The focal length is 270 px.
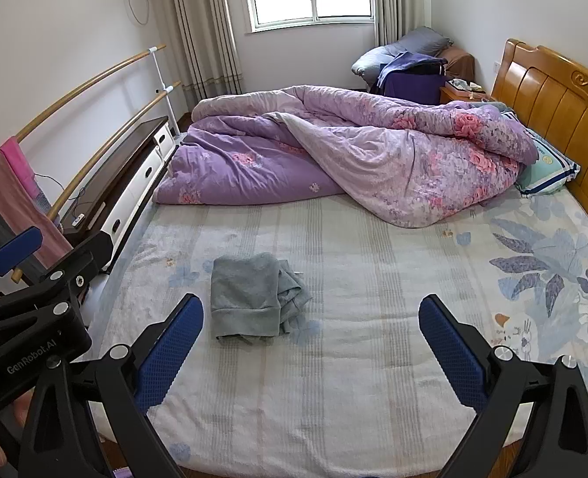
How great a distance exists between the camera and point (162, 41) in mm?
2292

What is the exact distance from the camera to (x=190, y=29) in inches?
88.35

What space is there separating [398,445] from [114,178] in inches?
81.34

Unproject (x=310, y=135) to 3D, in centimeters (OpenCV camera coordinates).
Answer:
(6.2, -39.8, 98.6)

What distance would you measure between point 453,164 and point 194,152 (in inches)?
42.67

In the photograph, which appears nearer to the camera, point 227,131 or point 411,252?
point 411,252

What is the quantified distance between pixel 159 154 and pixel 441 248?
228.2 cm

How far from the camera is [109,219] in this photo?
150.5 cm

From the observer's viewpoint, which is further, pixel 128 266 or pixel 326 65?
pixel 326 65

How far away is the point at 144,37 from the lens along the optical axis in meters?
1.984

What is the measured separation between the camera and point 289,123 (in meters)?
1.063

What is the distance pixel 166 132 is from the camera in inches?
86.48

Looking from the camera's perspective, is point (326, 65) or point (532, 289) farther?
point (326, 65)

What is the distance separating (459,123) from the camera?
82.7 cm

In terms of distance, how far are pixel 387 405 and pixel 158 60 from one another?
342.0cm

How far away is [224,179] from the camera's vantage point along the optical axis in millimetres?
1010

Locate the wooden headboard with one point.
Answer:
[581, 121]

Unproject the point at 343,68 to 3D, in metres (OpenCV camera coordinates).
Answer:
(0.562, -1.982, 2.669)
